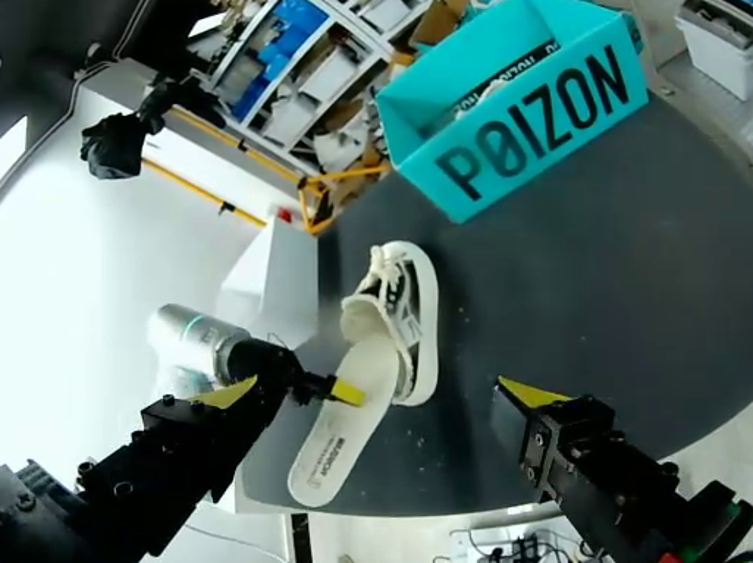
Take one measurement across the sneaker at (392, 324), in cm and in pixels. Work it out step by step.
Actual span ≈ 13.5 cm
Edges: (341, 324), (436, 324)
Span in pixels = 436 - 341 = 95 px
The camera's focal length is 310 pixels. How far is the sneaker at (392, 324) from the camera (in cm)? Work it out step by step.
Depth = focal length × actual span / span in pixels = 310 × 13.5 / 95 = 44.1 cm
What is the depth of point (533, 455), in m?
0.070
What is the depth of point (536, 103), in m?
0.307
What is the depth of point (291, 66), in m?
1.772
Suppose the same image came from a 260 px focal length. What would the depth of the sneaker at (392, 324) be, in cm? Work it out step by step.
Depth = focal length × actual span / span in pixels = 260 × 13.5 / 95 = 36.9 cm
